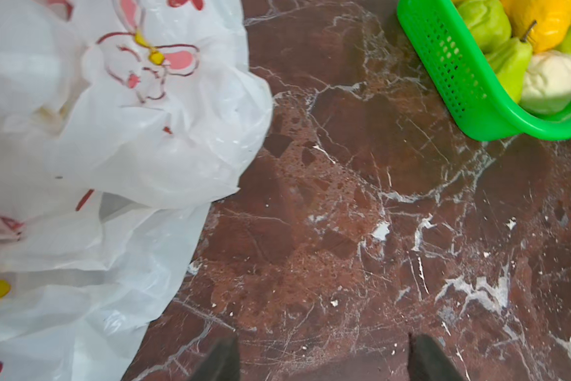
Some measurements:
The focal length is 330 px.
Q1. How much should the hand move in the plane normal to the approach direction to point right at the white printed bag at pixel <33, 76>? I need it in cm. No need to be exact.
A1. Move the gripper 13 centimetres to the left and 5 centimetres up.

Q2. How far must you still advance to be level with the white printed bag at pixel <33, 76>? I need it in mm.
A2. Approx. 87 millimetres.

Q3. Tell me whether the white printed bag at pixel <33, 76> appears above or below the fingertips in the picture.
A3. The white printed bag at pixel <33, 76> appears above the fingertips in the picture.

